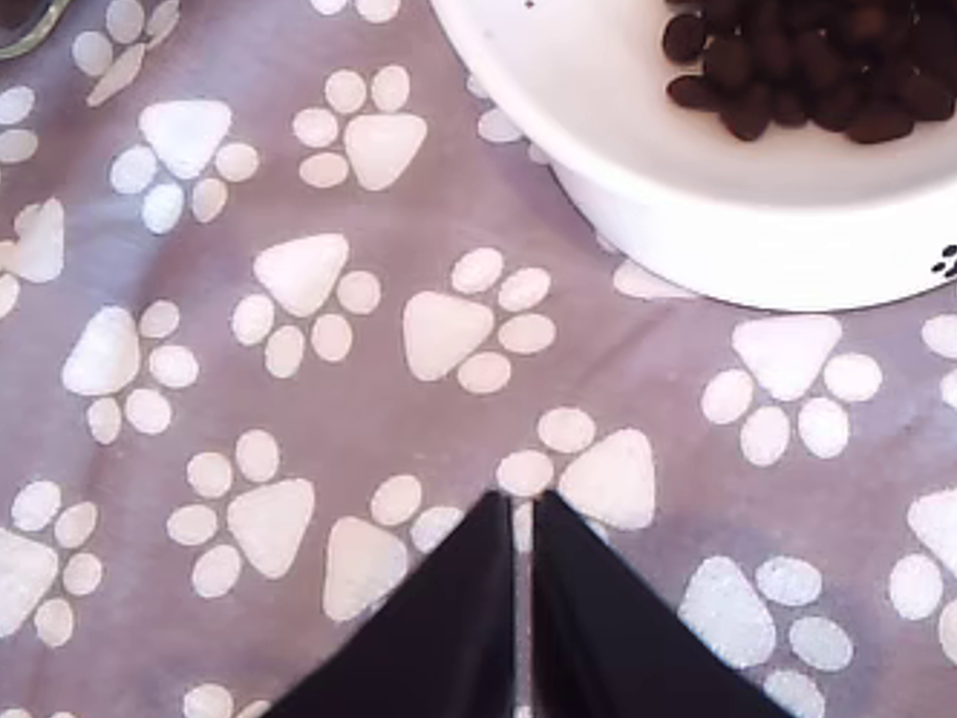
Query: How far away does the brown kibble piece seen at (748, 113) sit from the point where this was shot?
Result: 231 mm
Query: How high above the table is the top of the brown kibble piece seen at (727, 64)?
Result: 42 mm
